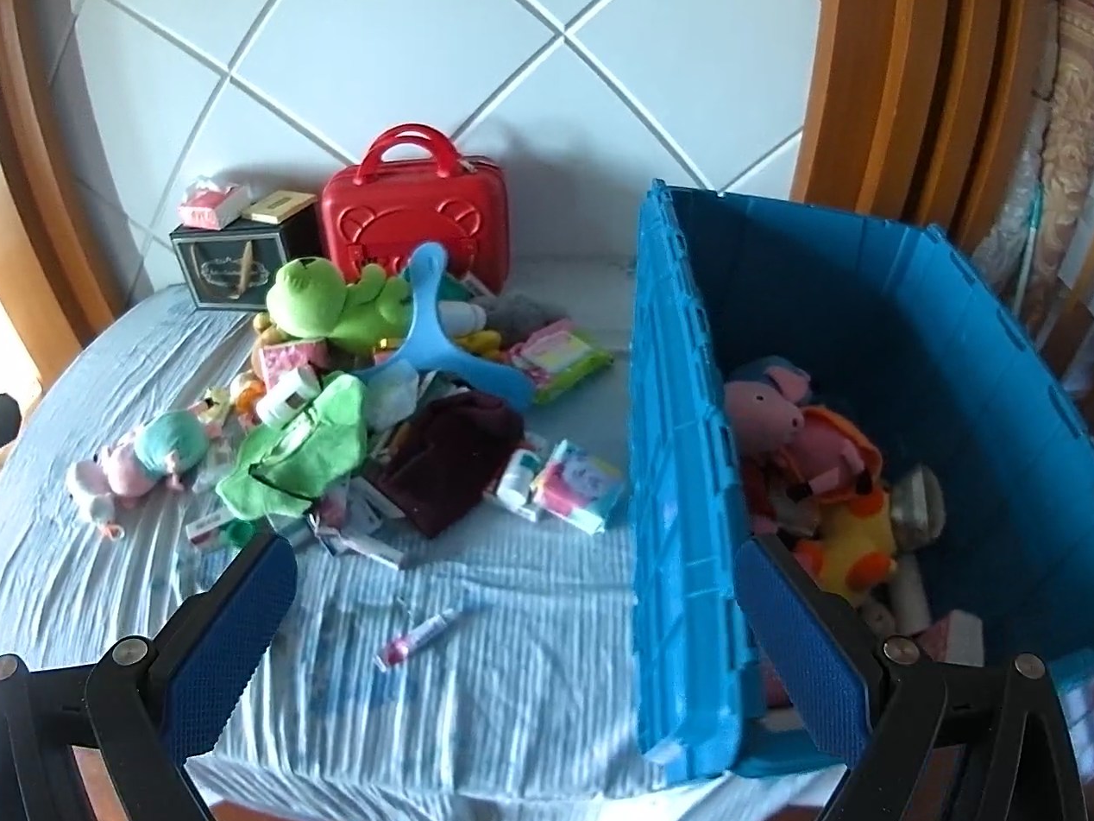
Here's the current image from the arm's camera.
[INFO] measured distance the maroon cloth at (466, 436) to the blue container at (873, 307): 58.1 cm
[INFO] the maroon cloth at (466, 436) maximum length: 16.4 cm
